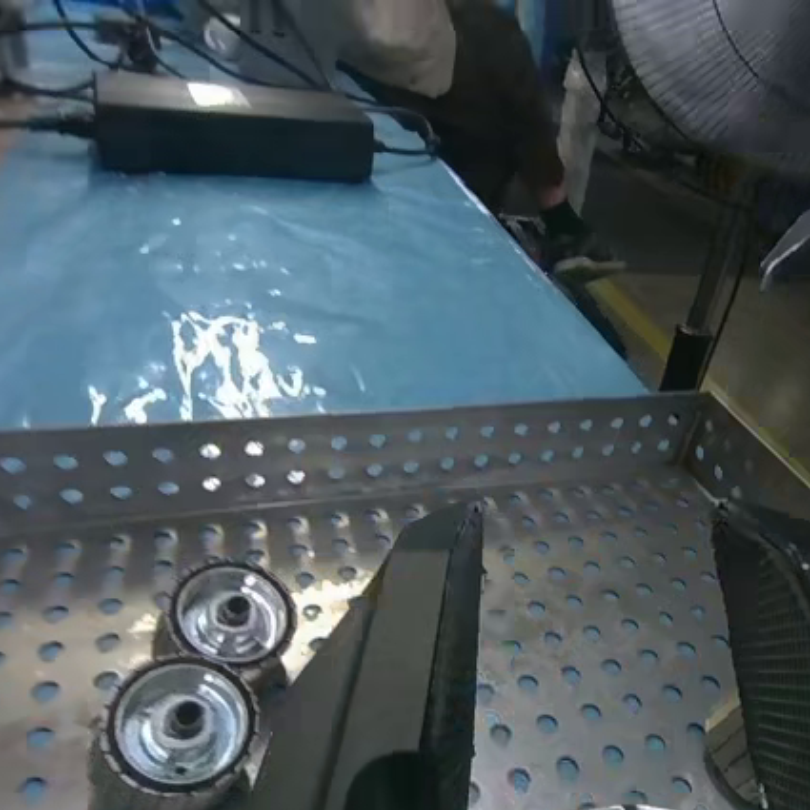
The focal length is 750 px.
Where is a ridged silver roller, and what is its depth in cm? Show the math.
Pixel: (174, 738)
Edge pixels: (99, 719), (242, 767)
Apparent size = √((242 − 99)² + (767 − 719)²) = 151 px
Actual size ≈ 3.6 cm
Distance from the camera = focal length × actual size / apparent size = 750 × 3.6 / 151 = 17.9 cm
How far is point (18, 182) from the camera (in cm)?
51.1
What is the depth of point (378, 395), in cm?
34.3
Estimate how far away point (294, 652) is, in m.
0.226
